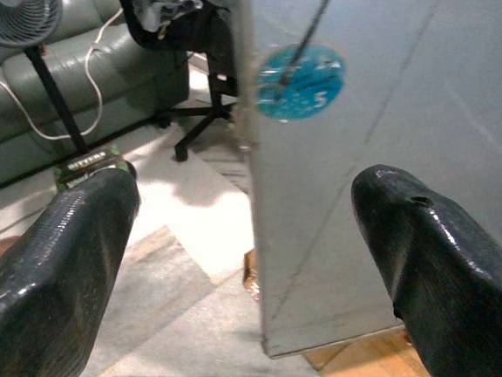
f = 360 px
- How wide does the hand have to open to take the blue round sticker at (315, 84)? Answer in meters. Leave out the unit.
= 0.075
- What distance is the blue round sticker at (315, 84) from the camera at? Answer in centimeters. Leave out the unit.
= 30.1
